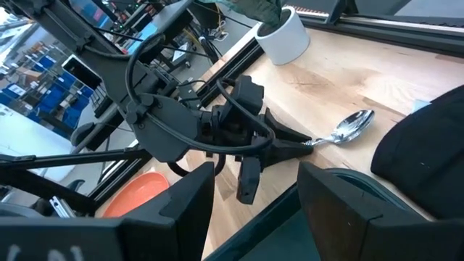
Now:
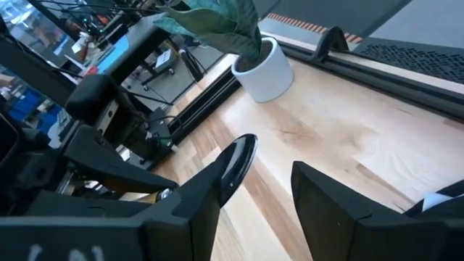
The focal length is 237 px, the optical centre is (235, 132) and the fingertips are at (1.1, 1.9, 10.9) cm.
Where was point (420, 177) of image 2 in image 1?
[414, 99]
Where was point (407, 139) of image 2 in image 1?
[405, 74]
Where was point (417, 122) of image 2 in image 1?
[414, 60]
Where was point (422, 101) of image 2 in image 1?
[419, 44]
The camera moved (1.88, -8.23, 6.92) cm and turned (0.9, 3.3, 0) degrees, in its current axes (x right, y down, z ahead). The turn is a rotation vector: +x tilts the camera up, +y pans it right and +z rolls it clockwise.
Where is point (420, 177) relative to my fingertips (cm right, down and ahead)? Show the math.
Match in image 1: (414, 99)
Lens distortion: small
Corrected for the turn = (414, 99) rotated by (-0.9, -3.3, 0) degrees = (393, 104)
Parallax in y = 104 − 177 = -73 px
Pixels from centre = 104 − 132 = -28 px
Depth = (focal length × move down − pixels from centre × move ahead) / parallax = (237 × (-8.23) − (-28) × 6.92) / (-73) = (-1950.51 − (-193.76)) / (-73) = -1756.75 / (-73) = 24.1 cm
Right of the camera ≈ 19.1 cm
Down from the camera ≈ 4.6 cm
Offset = (right, down, depth) − fingertips = (19.1, 4.6, 24.1) − (1.1, 1.9, 10.9) = (18.0, 2.7, 13.2) cm
Would the fingertips close on that exact spot? no
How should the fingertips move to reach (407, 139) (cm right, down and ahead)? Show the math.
Match in image 1: (405, 74)
Lens distortion: small
Corrected for the turn = (405, 74) rotated by (-0.9, -3.3, 0) degrees = (385, 80)
Parallax in y = 80 − 139 = -59 px
Pixels from centre = 80 − 132 = -52 px
Depth = (focal length × move down − pixels from centre × move ahead) / parallax = (237 × (-8.23) − (-52) × 6.92) / (-59) = (-1950.51 − (-359.84)) / (-59) = -1590.67 / (-59) = 27.0 cm
Right of the camera ≈ 20.0 cm
Down from the camera ≈ 0.8 cm
Offset = (right, down, depth) − fingertips = (20.0, 0.8, 27.0) − (1.1, 1.9, 10.9) = (18.9, -1.1, 16.1) cm
Would the fingertips close on that exact spot? no
